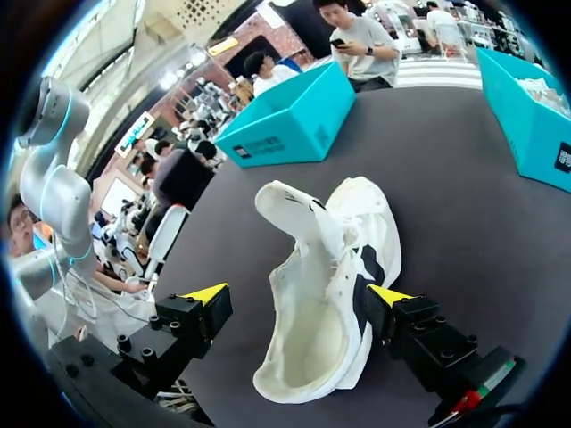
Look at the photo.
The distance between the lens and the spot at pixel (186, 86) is 419 cm.
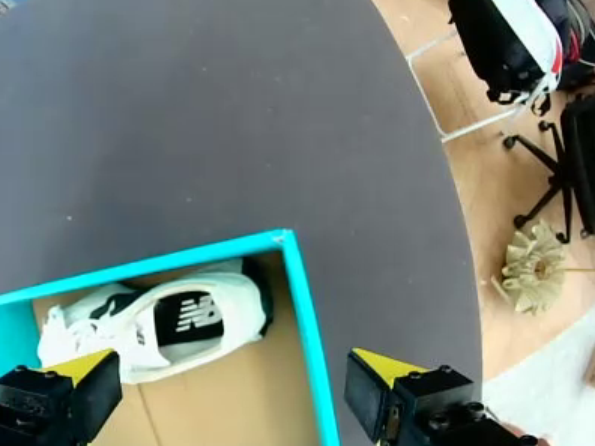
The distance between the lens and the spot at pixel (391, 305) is 36 cm.
